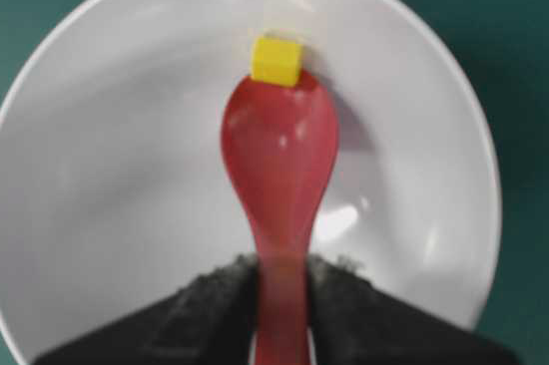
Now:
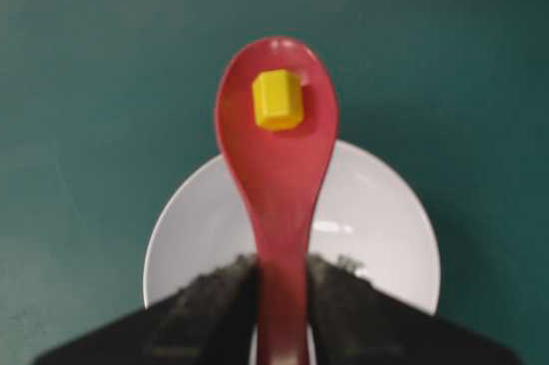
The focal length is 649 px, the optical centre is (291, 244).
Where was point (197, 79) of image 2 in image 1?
out of view
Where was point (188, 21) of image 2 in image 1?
out of view
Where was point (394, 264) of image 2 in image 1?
[412, 165]
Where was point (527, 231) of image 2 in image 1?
out of view
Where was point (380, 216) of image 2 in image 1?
[382, 83]
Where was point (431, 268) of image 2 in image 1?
[480, 181]
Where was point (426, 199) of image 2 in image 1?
[459, 33]
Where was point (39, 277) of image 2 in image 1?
out of view
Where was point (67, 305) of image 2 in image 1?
out of view
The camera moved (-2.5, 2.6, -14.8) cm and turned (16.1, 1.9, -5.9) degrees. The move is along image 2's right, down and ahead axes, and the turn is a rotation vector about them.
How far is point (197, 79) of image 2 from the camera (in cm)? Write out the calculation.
In image 1: out of view, so can't triangulate
Depth ≈ 43.8 cm
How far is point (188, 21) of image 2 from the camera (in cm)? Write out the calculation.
In image 1: out of view, so can't triangulate
Depth ≈ 45.3 cm
